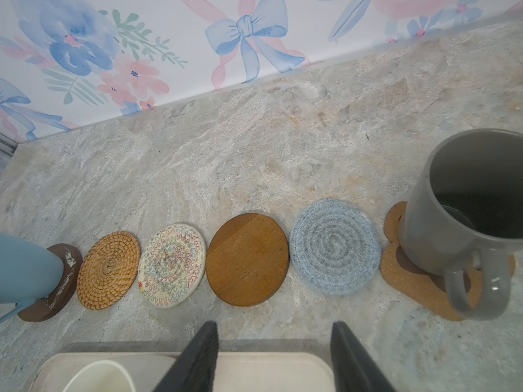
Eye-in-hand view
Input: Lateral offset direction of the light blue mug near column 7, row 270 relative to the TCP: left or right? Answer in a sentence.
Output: With the gripper as reference, the light blue mug near column 7, row 270 sits to the left.
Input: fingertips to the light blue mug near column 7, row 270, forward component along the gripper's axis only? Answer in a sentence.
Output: The gripper's remaining advance to be level with the light blue mug near column 7, row 270 is 16.7 centimetres.
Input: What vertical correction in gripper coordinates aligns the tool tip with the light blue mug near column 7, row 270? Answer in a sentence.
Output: The TCP, moving up or down in the gripper frame to center on the light blue mug near column 7, row 270, needs to go 11.8 centimetres down.
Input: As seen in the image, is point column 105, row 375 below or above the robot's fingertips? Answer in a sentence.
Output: In the image, point column 105, row 375 is below the robot's fingertips.
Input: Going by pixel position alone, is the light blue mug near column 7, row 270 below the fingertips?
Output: No.
